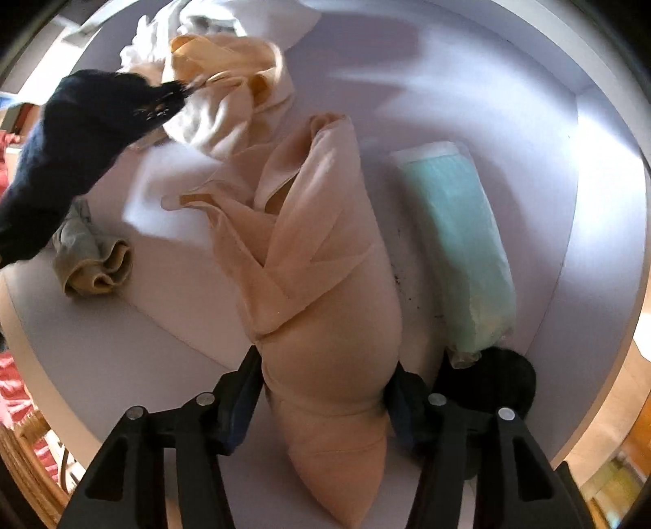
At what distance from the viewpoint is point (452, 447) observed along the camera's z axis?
5.2cm

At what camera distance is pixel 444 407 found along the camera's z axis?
69 mm

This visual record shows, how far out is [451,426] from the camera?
0.060m

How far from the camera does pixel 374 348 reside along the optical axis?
0.081 metres

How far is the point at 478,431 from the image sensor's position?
0.059 m

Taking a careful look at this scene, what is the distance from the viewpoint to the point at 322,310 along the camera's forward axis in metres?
0.079

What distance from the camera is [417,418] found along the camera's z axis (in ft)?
0.222

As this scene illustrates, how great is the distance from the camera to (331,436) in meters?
0.085
